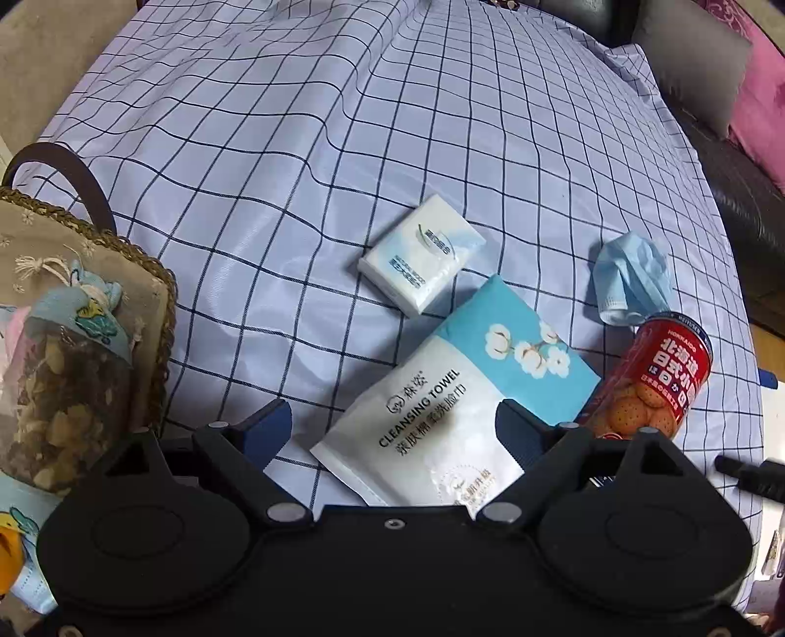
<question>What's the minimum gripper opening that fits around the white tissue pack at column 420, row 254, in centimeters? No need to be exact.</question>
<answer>Maybe 5 centimeters.</answer>
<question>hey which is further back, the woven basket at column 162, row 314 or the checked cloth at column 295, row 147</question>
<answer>The farther one is the checked cloth.</answer>
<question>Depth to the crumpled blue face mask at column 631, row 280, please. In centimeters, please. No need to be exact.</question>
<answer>Approximately 26 centimeters.</answer>
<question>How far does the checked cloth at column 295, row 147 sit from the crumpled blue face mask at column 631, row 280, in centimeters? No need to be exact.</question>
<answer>That's roughly 28 centimeters.</answer>
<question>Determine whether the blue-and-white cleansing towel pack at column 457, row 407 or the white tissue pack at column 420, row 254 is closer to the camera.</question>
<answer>The blue-and-white cleansing towel pack is nearer.</answer>
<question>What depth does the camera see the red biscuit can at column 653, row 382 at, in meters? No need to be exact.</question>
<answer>Somewhere near 0.19 meters.</answer>
